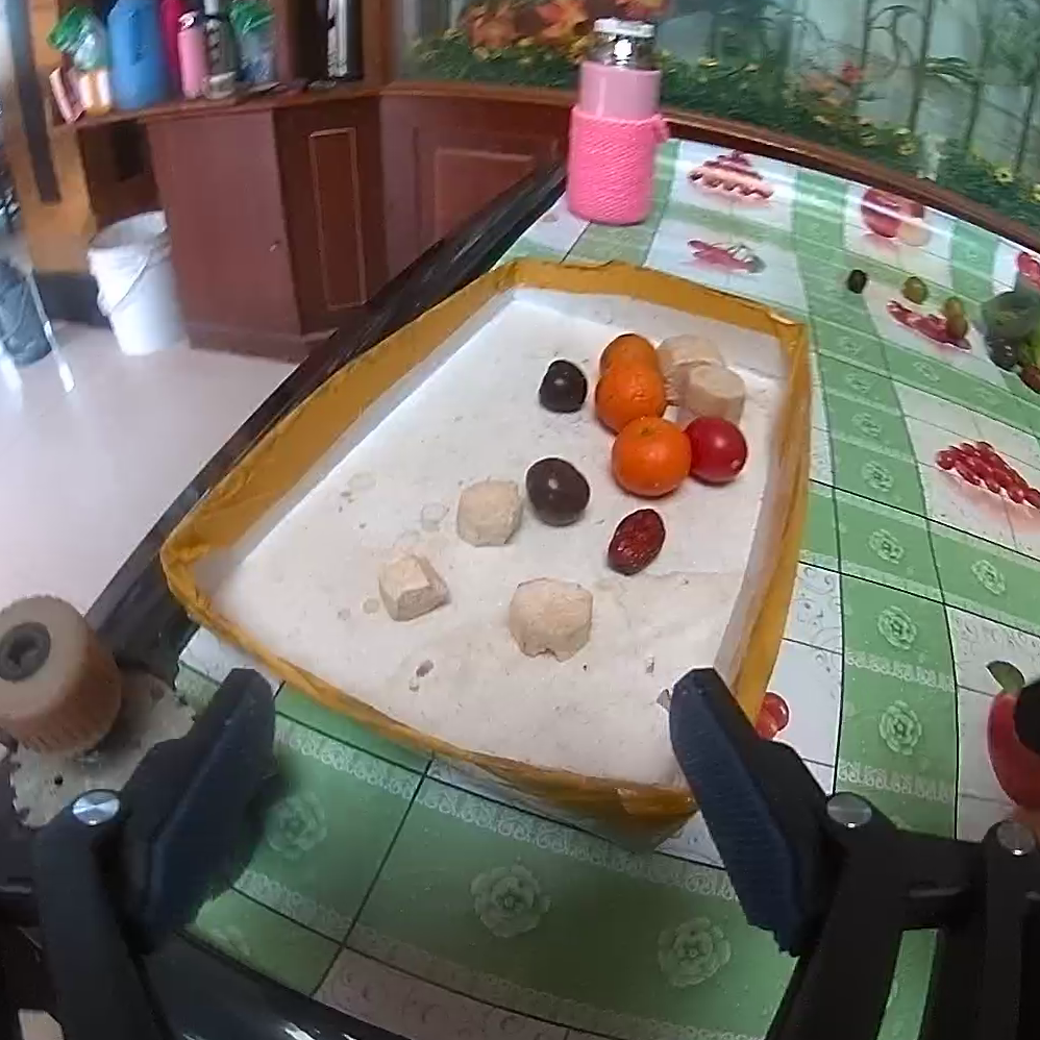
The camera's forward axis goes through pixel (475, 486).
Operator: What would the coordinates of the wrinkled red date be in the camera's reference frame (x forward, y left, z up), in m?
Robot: 0.238, -0.064, -0.012
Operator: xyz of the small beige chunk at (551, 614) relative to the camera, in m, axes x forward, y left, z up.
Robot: 0.207, -0.027, -0.035
